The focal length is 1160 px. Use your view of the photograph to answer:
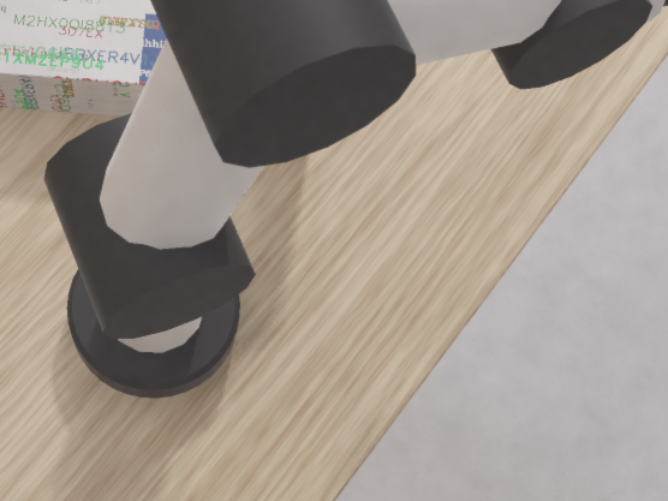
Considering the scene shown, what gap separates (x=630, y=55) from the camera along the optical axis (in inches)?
41.02

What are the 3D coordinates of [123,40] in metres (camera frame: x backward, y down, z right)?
(-0.918, -0.168, -0.168)

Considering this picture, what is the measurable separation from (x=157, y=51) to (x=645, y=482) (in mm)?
1255

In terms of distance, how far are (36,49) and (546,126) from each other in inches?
17.02

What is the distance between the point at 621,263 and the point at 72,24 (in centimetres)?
129.5

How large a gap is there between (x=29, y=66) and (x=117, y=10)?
0.085 meters

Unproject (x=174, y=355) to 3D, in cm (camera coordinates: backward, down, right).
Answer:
(-86.0, 7.8, -11.9)

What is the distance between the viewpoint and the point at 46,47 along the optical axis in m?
0.907

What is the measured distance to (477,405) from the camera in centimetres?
187.2

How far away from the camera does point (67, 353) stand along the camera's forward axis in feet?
2.906

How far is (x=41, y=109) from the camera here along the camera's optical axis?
95.1 cm

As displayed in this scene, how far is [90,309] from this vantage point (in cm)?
86.4

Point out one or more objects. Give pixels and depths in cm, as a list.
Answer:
- box (53, 41): 91.0 cm

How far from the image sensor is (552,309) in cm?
194.5

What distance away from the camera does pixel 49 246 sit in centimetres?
91.3
